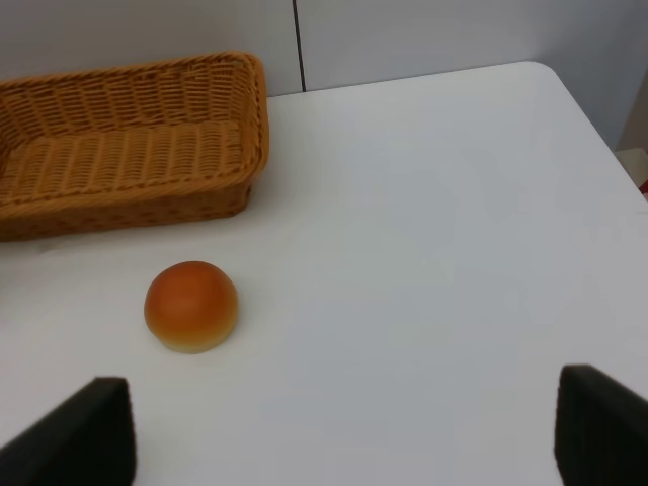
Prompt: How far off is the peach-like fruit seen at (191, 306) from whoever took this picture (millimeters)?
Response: ~422 millimeters

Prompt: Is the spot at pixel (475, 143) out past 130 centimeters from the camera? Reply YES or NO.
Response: NO

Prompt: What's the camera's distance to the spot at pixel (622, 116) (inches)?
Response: ~29.2 inches

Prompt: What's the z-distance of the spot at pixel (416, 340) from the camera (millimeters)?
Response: ~439 millimeters

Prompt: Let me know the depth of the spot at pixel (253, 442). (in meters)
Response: ~0.398 meters

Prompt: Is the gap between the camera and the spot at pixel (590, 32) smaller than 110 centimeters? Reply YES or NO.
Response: YES

